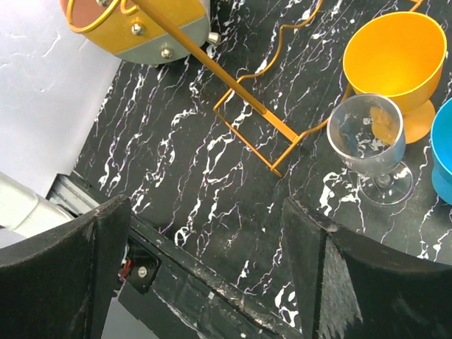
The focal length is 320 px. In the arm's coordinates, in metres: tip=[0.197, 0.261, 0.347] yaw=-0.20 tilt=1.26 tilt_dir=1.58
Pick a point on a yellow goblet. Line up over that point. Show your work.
Yellow goblet: at (394, 57)
Going straight down, the gripper lands at: (349, 246)
Offset right in the picture ~ 0.093 m
Offset up in the picture ~ 0.182 m
Picture right, in the arm's axes = (cos(yaw), sin(yaw)) = (cos(-0.20), sin(-0.20)) = (0.980, -0.199)
Picture up, in the arm's axes = (-sin(yaw), cos(yaw)) = (0.199, 0.980)
Move = offset right * picture right + offset up * picture up = 0.093 * (0.980, -0.199) + 0.182 * (0.199, 0.980) = (0.127, 0.160) m
Goal = tip + move = (0.197, 0.261) + (0.127, 0.160) = (0.324, 0.421) m
Distance to move = sqrt(0.127**2 + 0.160**2) = 0.204 m
Lined up already (within 0.02 m)? 0.204 >= 0.02, so no
